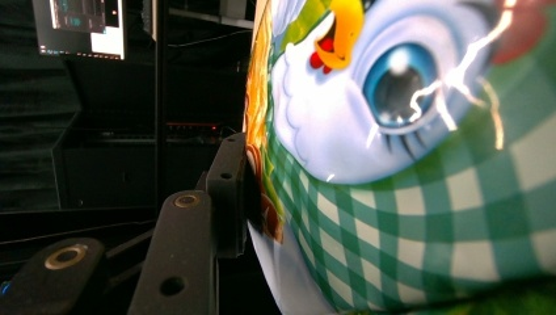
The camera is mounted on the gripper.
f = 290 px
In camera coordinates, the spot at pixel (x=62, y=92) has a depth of 2.00 m.
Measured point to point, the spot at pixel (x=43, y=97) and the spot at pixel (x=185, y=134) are 0.99 m apart.
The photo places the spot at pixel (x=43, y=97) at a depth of 1.98 m.
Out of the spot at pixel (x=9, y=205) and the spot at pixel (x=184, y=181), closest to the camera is the spot at pixel (x=184, y=181).
